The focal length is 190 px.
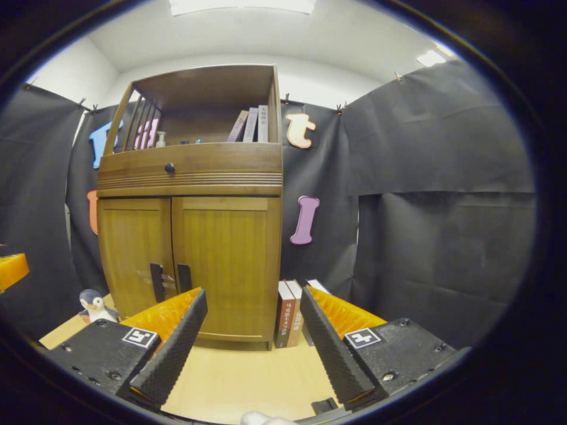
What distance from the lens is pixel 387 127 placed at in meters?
0.786

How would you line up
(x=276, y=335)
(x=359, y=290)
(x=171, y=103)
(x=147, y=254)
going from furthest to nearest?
(x=359, y=290), (x=171, y=103), (x=276, y=335), (x=147, y=254)

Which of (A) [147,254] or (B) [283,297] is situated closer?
(A) [147,254]

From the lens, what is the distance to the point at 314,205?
1085 millimetres

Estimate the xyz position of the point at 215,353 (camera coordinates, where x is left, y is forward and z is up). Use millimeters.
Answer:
(208, 441, -559)

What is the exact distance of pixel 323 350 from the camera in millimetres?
84

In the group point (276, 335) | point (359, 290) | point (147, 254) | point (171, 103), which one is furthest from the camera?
point (359, 290)

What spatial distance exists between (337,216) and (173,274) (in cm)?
96.1

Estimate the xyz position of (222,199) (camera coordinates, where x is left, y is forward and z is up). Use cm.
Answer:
(14.7, 43.7, 3.6)

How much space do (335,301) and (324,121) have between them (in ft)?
4.250

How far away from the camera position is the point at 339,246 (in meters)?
1.132

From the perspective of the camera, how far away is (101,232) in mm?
365

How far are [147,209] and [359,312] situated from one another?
51.8 cm

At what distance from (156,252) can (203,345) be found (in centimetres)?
44.1

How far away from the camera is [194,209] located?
0.427m

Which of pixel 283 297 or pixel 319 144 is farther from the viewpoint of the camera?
pixel 319 144

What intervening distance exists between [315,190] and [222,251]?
778 mm

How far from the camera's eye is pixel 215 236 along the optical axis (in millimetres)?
437

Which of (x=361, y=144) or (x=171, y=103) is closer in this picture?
(x=171, y=103)

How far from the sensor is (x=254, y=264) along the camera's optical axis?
17.96 inches

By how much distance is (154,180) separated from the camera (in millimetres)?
396

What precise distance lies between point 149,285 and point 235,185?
0.426m

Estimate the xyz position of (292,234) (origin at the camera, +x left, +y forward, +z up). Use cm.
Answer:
(-5.0, 105.4, -13.7)
